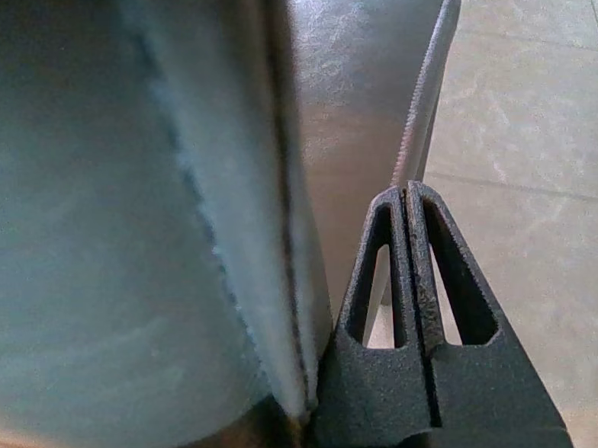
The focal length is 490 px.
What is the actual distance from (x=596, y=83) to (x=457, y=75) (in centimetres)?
37.5

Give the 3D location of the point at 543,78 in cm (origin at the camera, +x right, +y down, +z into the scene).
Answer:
(65.2, -38.8, 121.9)

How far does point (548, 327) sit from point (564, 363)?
68mm

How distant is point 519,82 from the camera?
1.212 metres

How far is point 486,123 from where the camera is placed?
1128 millimetres

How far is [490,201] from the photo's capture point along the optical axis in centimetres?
98.7

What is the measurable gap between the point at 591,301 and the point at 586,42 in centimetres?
87.7

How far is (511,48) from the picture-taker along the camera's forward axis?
130.4cm

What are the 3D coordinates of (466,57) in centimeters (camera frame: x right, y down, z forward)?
(46.2, -45.9, 128.8)

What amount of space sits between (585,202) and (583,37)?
65.1 cm

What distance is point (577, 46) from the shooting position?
4.248 feet

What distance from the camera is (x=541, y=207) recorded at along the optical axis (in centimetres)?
96.9

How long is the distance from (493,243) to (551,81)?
0.581 meters

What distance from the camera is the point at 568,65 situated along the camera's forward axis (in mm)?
1249

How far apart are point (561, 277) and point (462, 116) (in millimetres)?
470

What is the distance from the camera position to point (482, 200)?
98.9 cm

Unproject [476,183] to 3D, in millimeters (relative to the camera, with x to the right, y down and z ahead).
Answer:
(386, -89, 1019)

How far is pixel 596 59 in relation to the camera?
1256 millimetres
